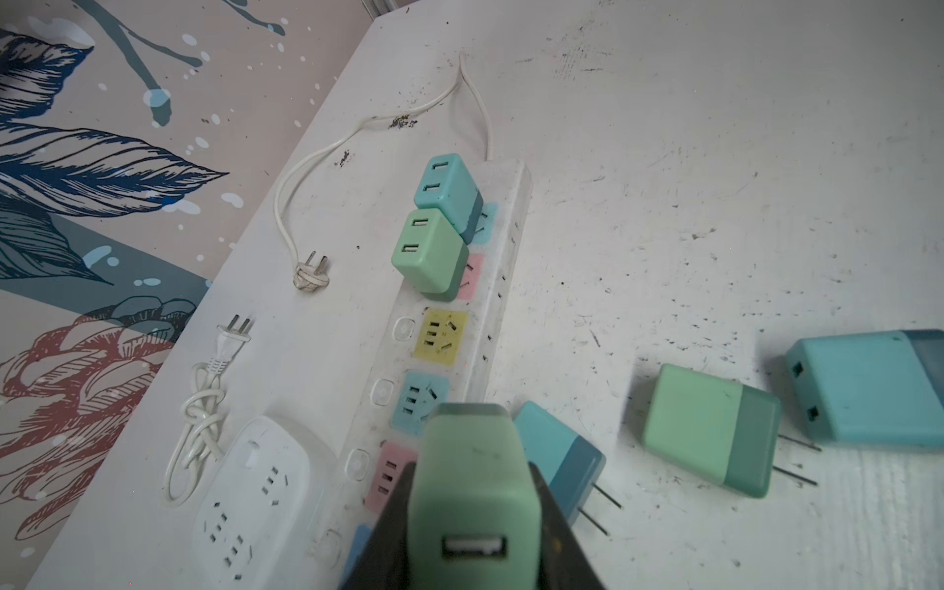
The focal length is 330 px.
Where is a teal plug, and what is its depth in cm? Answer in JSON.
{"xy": [447, 191], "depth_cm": 21.0}
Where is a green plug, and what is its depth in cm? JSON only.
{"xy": [473, 513], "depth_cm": 6.1}
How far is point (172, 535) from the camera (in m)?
0.29
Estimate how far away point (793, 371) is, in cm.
15.7
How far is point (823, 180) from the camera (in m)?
0.19
